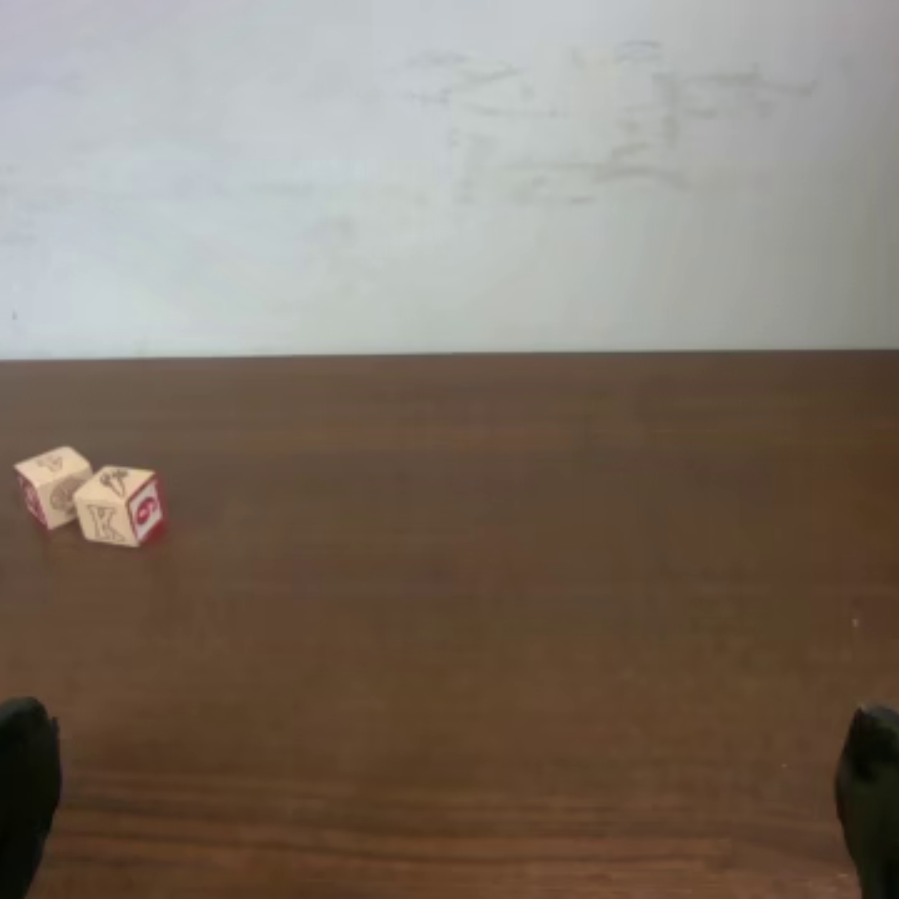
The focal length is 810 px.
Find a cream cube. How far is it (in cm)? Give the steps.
Position in the image: (56, 473)
Endpoints: (45, 453), (72, 520)
Size in the image = √((72 − 45)² + (520 − 453)²) = 72 px
Actual size ≈ 4.0 cm
Distance = focal length × actual size ÷ size in the image = 810 × 4.0 ÷ 72 = 45.0 cm
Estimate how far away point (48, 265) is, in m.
0.605
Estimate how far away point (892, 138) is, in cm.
52.6
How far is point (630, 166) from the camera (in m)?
0.547
